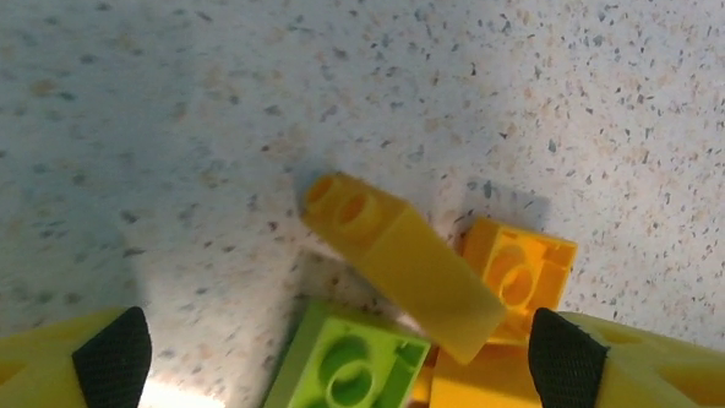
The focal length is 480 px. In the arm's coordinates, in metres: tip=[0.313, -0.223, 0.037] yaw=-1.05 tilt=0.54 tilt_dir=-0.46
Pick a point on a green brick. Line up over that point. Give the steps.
Green brick: pixel (339, 387)
Going straight down, the gripper lands at: (293, 283)
Error right in the picture ≈ 0.009 m
Error up in the picture ≈ -0.026 m
Picture right, in the arm's axes = (cos(yaw), sin(yaw)) = (cos(-1.05), sin(-1.05)) = (0.498, -0.867)
Picture up, in the arm's axes = (-sin(yaw), cos(yaw)) = (0.867, 0.498)
Move = error right × picture right + error up × picture up = 0.009 × (0.498, -0.867) + (-0.026) × (0.867, 0.498) = (-0.018, -0.021) m
Target = tip + move = (0.313, -0.223) + (-0.018, -0.021) = (0.295, -0.244) m
Length of the move = √((-0.018)² + (-0.021)²) = 0.028 m
Already lined up (within 0.02 m)? 0.028 ≥ 0.02, so no
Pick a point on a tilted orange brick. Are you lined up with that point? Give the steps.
Tilted orange brick: pixel (401, 259)
Going straight down, the gripper lands at: (293, 283)
Error right in the picture ≈ 0.010 m
Error up in the picture ≈ 0.016 m
Picture right, in the arm's axes = (cos(yaw), sin(yaw)) = (cos(-1.05), sin(-1.05)) = (0.498, -0.867)
Picture up, in the arm's axes = (-sin(yaw), cos(yaw)) = (0.867, 0.498)
Move = error right × picture right + error up × picture up = 0.010 × (0.498, -0.867) + 0.016 × (0.867, 0.498) = (0.019, -0.001) m
Target = tip + move = (0.313, -0.223) + (0.019, -0.001) = (0.332, -0.224) m
Length of the move = √(0.019² + (-0.001)²) = 0.019 m
Lined up (within 0.02 m)? 0.019 < 0.02, so yes
